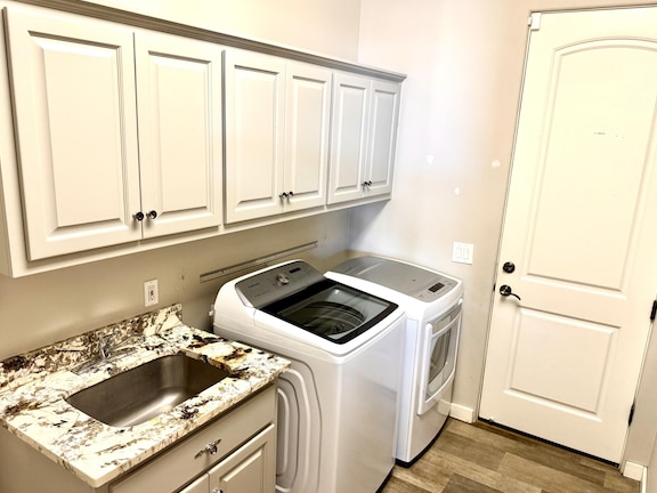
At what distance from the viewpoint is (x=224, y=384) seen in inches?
64.6

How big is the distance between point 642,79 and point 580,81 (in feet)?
0.88

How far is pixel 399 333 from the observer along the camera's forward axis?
7.68 ft

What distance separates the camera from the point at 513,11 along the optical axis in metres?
2.59

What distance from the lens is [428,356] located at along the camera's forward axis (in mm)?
2497

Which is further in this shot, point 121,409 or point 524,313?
point 524,313

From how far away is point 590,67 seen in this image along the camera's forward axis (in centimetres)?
246

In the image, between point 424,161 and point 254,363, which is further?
point 424,161

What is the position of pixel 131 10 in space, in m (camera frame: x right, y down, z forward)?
(-0.56, -0.67, 1.37)

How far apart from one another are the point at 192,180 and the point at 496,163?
1.80 m

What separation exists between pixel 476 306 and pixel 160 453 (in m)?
2.10

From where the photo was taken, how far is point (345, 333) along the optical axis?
204cm

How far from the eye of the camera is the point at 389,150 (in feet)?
9.68

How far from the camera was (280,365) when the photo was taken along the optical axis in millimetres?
1818

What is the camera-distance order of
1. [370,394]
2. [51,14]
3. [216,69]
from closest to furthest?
1. [51,14]
2. [216,69]
3. [370,394]

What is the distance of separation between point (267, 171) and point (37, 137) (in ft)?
3.05

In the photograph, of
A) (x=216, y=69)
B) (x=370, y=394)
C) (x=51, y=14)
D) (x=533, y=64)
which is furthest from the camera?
(x=533, y=64)

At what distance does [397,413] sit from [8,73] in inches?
85.6

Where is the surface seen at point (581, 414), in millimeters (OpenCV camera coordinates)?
(1438, 959, 2756)

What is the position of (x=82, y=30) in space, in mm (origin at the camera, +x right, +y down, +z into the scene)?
(-655, -575, 1279)

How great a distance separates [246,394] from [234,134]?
95cm

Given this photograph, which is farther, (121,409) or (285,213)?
(285,213)

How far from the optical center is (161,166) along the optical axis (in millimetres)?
1558
